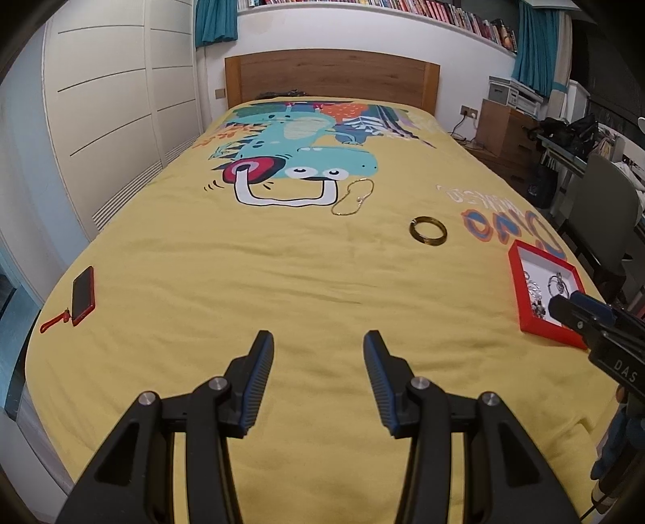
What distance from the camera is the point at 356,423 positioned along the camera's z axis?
8.91 inches

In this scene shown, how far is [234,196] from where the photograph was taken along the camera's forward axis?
1.786 feet

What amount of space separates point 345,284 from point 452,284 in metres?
0.172

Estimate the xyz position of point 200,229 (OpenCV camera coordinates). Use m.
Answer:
(-0.239, -0.085, 0.456)

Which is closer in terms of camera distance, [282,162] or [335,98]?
[282,162]

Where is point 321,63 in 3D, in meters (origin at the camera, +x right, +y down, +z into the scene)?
(0.017, -1.441, 1.264)

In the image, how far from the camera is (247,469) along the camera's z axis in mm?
185

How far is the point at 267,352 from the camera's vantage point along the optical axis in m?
0.105

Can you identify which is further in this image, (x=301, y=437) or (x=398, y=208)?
(x=398, y=208)

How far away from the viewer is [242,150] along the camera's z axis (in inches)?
30.18

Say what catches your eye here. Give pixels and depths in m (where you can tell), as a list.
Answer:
- dark olive bangle (428, 236)
- thin gold chain (354, 198)
- chair (605, 218)
- red case (531, 323)
- red tray (517, 282): 0.341 m

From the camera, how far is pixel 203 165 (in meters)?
0.719

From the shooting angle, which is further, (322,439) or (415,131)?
(415,131)

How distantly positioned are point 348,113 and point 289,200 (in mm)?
1008

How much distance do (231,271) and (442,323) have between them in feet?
1.057

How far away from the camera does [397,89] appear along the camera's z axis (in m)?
1.356

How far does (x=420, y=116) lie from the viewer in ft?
3.907

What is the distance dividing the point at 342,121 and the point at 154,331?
49.89 inches
